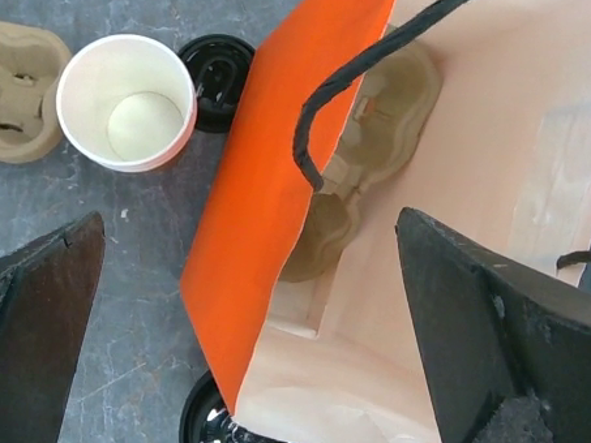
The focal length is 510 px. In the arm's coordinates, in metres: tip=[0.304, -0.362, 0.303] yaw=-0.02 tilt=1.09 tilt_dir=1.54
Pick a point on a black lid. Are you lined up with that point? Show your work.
Black lid: at (217, 60)
Going straight down, the gripper lands at: (249, 234)
Gap right in the picture: about -0.027 m
Gap up in the picture: about 0.161 m
Picture right, in the arm's axes = (cos(yaw), sin(yaw)) = (cos(-0.02), sin(-0.02)) = (1.000, -0.020)
Picture up, in the arm's axes = (-sin(yaw), cos(yaw)) = (0.020, 1.000)
Move = gap right * picture right + gap up * picture up = -0.027 * (1.000, -0.020) + 0.161 * (0.020, 1.000) = (-0.024, 0.162) m
New position = tip + move = (0.304, -0.362) + (-0.024, 0.162) = (0.280, -0.200) m
Length of the move = sqrt((-0.024)^2 + 0.162^2) = 0.164 m
Lined up (within 0.02 m)? 0.164 >= 0.02, so no
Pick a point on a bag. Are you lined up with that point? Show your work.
Bag: at (496, 136)
Going straight down, the gripper lands at: (249, 234)
Gap right in the picture: about 0.133 m
Gap up in the picture: about 0.055 m
Picture right, in the arm's axes = (cos(yaw), sin(yaw)) = (cos(-0.02), sin(-0.02)) = (1.000, -0.020)
Picture up, in the arm's axes = (-sin(yaw), cos(yaw)) = (0.020, 1.000)
Move = gap right * picture right + gap up * picture up = 0.133 * (1.000, -0.020) + 0.055 * (0.020, 1.000) = (0.134, 0.052) m
New position = tip + move = (0.304, -0.362) + (0.134, 0.052) = (0.438, -0.310) m
Length of the move = sqrt(0.134^2 + 0.052^2) = 0.144 m
Lined up (within 0.02 m)? 0.144 >= 0.02, so no
